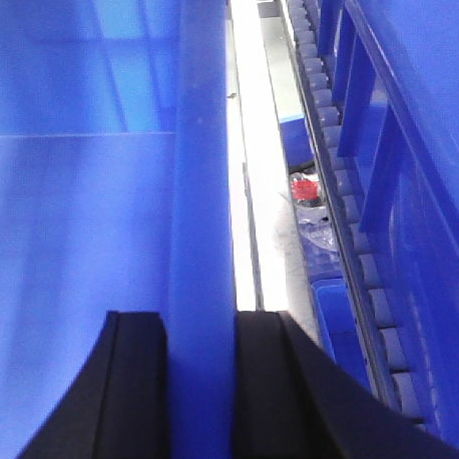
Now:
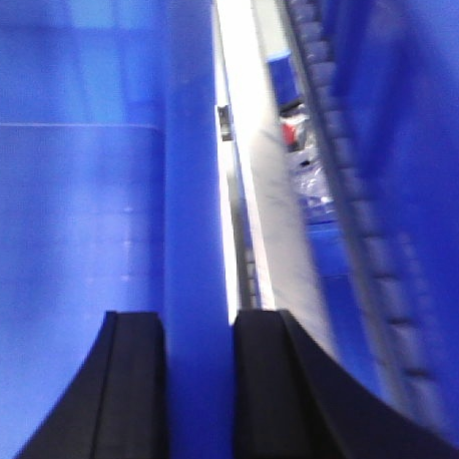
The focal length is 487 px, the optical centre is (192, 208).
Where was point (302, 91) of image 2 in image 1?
[314, 149]
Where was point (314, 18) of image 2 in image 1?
[325, 86]
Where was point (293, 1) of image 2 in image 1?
[307, 70]
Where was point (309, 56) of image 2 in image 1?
[321, 120]
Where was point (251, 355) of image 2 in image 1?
on the gripper
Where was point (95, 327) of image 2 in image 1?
hidden
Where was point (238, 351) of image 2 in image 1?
on the gripper
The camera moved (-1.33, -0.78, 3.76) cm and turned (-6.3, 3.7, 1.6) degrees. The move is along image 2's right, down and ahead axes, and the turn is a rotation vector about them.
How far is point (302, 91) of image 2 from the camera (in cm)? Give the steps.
In image 1: (314, 149)
Lens distortion: small
With the camera's turn undone = (314, 149) rotated by (6.3, -3.7, -1.6) degrees = (281, 92)
Shift in x = 281 - 302 = -21 px
Pixels from centre = 281 - 192 = 89 px
Depth = (focal length * move right - pixels from centre * move ahead) / shift = (487 * (-1.33) - 89 * 3.76) / (-21) = (-647.71 - 334.64) / (-21) = -982.35 / (-21) = 46.8 cm
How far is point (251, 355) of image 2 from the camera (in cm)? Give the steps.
In image 1: it moves with the camera, so can't triangulate
Depth by eye ~ 9.2 cm
